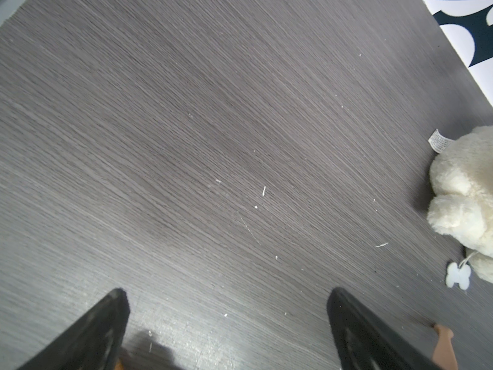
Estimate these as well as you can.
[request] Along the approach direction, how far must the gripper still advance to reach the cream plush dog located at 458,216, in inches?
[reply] 5.4
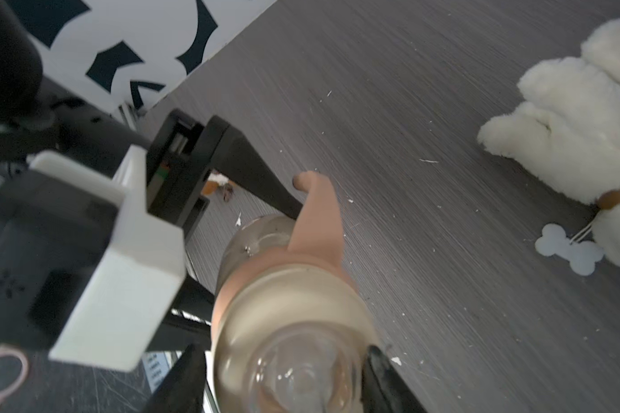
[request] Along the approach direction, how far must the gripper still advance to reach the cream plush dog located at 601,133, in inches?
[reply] 7.9
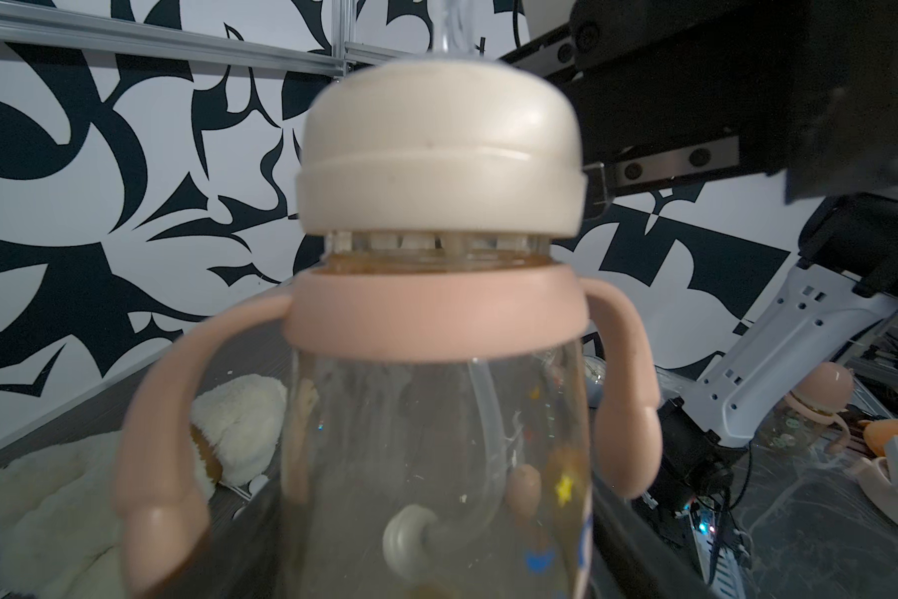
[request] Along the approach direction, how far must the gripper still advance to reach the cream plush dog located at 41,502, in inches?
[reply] 3.8
